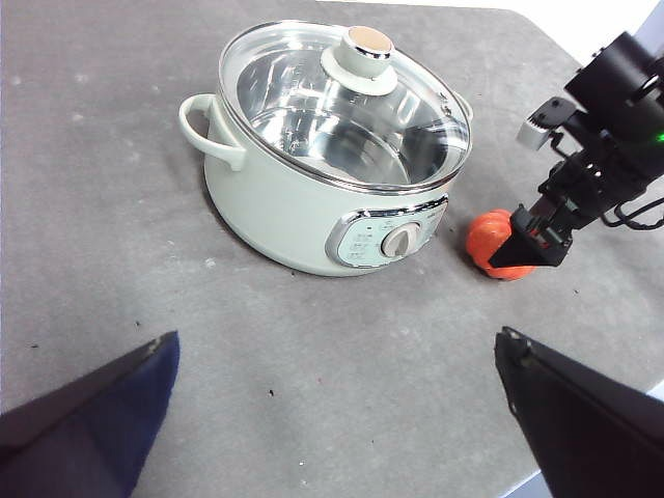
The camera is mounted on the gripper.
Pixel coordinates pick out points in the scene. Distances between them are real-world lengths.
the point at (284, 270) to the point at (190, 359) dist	12.5 centimeters
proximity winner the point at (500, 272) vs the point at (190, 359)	the point at (190, 359)
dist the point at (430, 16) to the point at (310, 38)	57.8 centimeters
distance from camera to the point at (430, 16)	95.2 centimeters
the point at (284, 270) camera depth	46.5 centimeters
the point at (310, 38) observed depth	47.9 centimeters
